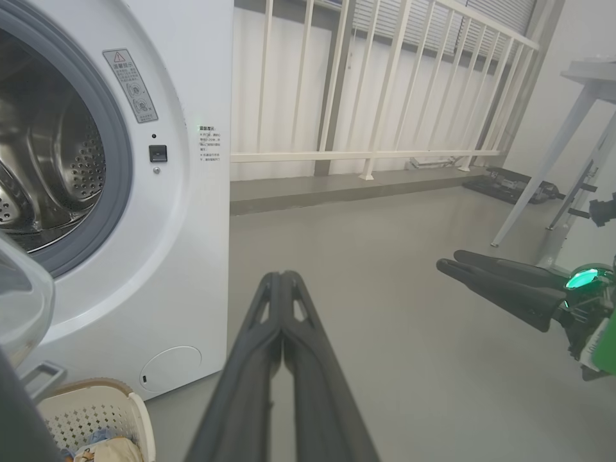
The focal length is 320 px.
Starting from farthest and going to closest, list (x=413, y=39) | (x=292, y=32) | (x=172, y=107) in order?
(x=413, y=39), (x=292, y=32), (x=172, y=107)

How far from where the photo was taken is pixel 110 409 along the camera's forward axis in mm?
469

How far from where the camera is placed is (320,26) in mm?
1314

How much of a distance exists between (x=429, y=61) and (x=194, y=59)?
182.5 centimetres

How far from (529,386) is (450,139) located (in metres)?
1.87

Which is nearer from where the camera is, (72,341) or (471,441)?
(72,341)

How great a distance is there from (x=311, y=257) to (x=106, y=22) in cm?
89.5

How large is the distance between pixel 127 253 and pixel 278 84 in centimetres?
109.6

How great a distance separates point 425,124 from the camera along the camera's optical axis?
2044 millimetres

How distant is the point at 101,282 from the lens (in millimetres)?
422

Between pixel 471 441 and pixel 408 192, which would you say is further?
pixel 408 192

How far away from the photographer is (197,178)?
0.42 m

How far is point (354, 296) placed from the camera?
3.114 ft

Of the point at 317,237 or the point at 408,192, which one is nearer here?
the point at 317,237

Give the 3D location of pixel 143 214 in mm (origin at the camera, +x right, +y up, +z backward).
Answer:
(-220, 21, -414)

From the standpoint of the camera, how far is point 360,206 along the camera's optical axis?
162.2 cm

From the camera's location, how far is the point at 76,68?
0.30 m

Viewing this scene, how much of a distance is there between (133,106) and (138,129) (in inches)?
1.02

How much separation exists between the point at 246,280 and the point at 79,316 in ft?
1.71

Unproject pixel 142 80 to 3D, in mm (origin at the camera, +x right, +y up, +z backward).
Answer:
(-186, 169, -342)

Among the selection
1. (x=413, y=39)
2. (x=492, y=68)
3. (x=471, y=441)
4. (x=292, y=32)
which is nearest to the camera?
(x=471, y=441)

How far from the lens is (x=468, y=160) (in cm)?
249.4

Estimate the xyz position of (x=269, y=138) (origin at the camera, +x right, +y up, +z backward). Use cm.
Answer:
(-17.5, 40.4, -139.7)
